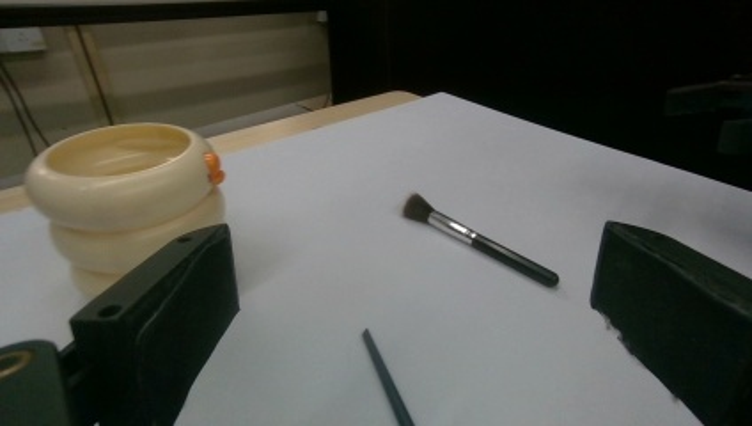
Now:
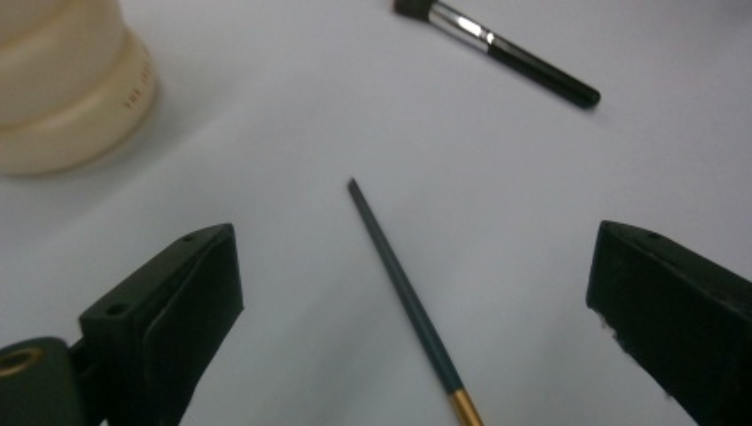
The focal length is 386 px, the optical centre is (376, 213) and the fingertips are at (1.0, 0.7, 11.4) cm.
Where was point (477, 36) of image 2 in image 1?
[463, 233]
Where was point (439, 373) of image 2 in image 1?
out of view
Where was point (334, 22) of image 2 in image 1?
[359, 221]
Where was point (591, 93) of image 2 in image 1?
[552, 275]
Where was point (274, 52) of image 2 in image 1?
[314, 239]
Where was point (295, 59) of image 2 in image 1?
[329, 244]
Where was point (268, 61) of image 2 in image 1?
[310, 245]
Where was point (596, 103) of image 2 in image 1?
[557, 283]
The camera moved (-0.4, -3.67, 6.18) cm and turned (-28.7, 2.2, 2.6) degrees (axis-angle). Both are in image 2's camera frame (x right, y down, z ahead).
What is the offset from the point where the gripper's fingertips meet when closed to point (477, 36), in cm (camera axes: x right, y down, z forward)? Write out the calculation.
In image 1: (463, 233)
Lens distortion: small
With the camera's turn undone = (463, 233) rotated by (28.7, -2.2, -2.6) degrees = (452, 23)
Parallax in x = 452 - 477 = -25 px
Pixels from centre = 452 - 376 = 76 px
Depth = (focal length · move right - pixels from centre · move ahead) / parallax = (386 · (-0.4) - 76 · 6.18) / (-25) = (-154.4 - 469.68) / (-25) = -624.08 / (-25) = 25.0 cm
Right of the camera = (x - centre x) · depth / focal length = (477 - 376) · 25.0 / 386 = 6.5 cm
Down from the camera = (y - centre y) · depth / focal length = (36 - 213) · 25.0 / 386 = -11.5 cm
Offset = (right, down, depth) - fingertips = (6.5, -11.5, 25.0) - (1.0, 0.7, 11.4) = (5.5, -12.2, 13.6) cm
If I closed now, would that point be between the fingertips? no
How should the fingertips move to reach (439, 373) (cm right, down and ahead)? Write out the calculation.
In image 1: out of view, so can't triangulate
Estimated depth ≈ 15.9 cm
Right of the camera = (x - centre x) · depth / focal length = (439 - 376) · 15.9 / 386 = 2.6 cm
Down from the camera = (y - centre y) · depth / focal length = (373 - 213) · 15.9 / 386 = 6.6 cm
Offset = (right, down, depth) - fingertips = (2.6, 6.6, 15.9) - (1.0, 0.7, 11.4) = (1.6, 5.9, 4.5) cm
If I closed now, would that point be between the fingertips? no
